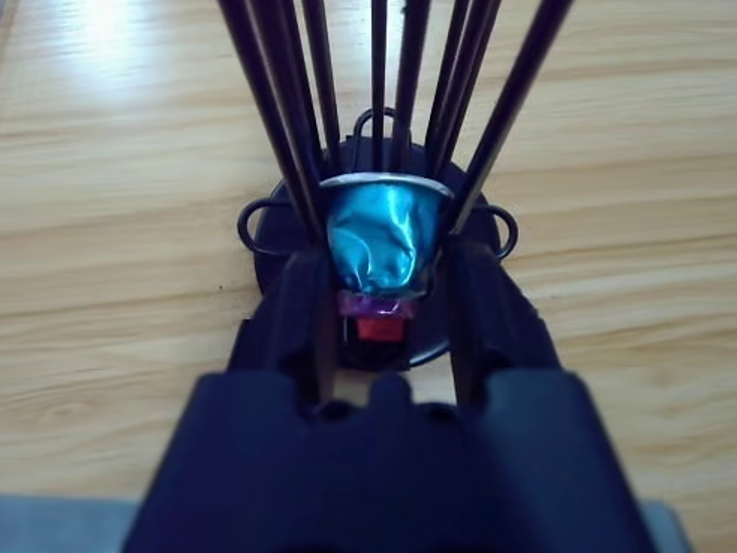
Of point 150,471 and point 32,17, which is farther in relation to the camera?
point 32,17

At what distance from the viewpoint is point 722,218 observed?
0.210m

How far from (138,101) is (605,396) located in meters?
0.262

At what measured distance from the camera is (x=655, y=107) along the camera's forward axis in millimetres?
226

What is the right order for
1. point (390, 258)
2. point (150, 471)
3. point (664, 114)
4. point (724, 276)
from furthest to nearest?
point (664, 114), point (724, 276), point (150, 471), point (390, 258)

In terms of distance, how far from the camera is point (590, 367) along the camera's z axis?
0.630 feet

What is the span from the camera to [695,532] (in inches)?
6.86

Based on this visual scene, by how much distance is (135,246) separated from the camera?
0.207 meters

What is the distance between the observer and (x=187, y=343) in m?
0.195

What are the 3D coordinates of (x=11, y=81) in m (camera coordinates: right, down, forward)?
(-0.183, -0.100, 0.229)

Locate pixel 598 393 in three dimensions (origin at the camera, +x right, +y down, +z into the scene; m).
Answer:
(0.100, 0.051, 0.189)

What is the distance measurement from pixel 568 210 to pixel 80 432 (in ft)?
0.772

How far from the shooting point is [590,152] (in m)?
0.220

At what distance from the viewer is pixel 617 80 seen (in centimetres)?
23.1

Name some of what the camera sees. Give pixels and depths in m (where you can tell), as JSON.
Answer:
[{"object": "black wire capsule rack", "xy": [378, 113]}, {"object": "crumpled blue foil coffee capsule", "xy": [381, 239], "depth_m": 0.101}, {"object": "red capsule", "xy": [373, 327]}]

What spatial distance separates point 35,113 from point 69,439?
15.9cm

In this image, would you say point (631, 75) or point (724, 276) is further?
point (631, 75)

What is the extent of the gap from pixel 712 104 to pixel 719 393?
152mm
